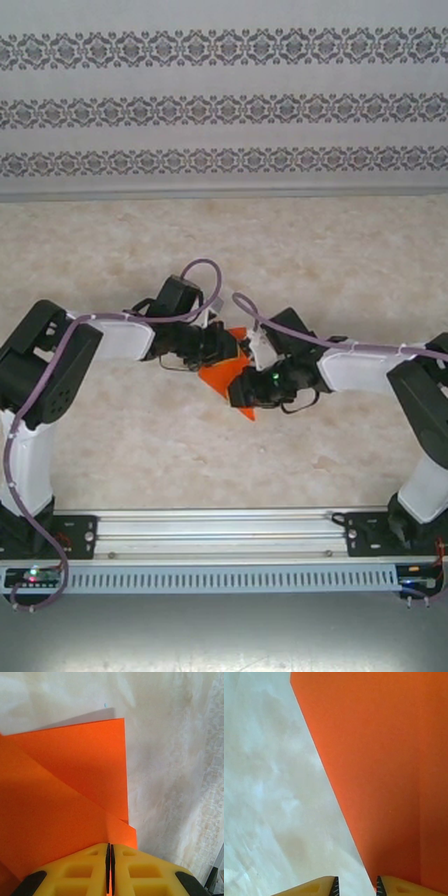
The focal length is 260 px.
To center on the paper near column 442, row 762, the arm must translate right.
Going by the hand-eye camera, the hand must shift toward the paper near column 442, row 762 up.
The distance from the camera to the paper near column 442, row 762 comes out to 0.075 m.
